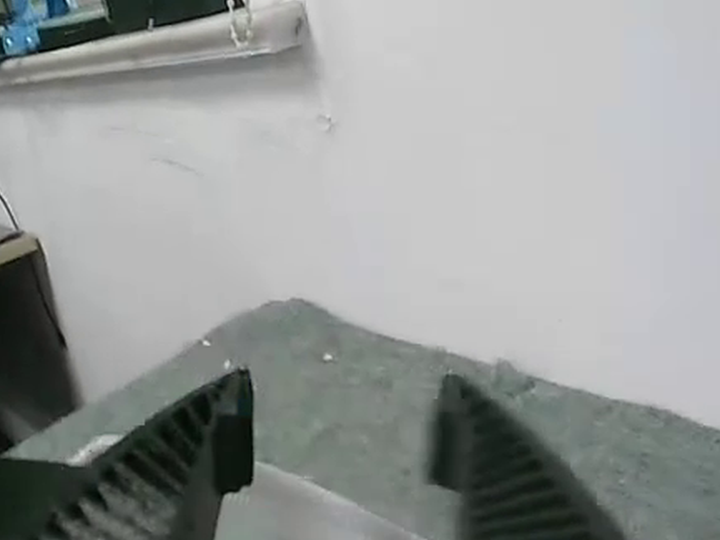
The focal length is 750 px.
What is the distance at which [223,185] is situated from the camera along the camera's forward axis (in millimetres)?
749

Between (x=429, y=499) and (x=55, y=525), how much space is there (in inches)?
15.94

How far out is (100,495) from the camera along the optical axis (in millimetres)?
92

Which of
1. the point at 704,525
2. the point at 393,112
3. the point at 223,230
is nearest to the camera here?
the point at 704,525

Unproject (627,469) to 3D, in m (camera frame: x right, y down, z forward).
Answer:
(0.151, 0.113, 0.441)

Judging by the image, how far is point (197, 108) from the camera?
0.723 metres

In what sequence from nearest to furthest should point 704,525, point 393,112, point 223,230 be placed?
point 704,525
point 393,112
point 223,230

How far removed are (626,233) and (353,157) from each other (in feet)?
0.753

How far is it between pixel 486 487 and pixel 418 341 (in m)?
0.531

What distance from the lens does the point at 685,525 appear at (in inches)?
15.71

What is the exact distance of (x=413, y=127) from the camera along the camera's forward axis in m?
0.546

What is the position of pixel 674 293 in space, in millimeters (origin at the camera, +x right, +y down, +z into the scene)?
(185, 13, 456)

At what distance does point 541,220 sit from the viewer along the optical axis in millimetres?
501

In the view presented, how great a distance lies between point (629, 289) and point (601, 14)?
168 millimetres

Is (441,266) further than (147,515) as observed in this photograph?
Yes

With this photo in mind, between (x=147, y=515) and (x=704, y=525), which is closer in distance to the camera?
(x=147, y=515)

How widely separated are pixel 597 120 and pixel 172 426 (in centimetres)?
39.3

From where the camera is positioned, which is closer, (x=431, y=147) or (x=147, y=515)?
(x=147, y=515)

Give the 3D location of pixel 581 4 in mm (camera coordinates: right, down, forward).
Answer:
(123, -149, 422)

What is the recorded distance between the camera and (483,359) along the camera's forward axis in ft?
1.918

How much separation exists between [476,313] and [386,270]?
95 millimetres

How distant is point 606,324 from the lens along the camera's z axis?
499 millimetres

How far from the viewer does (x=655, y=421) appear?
1.527 ft
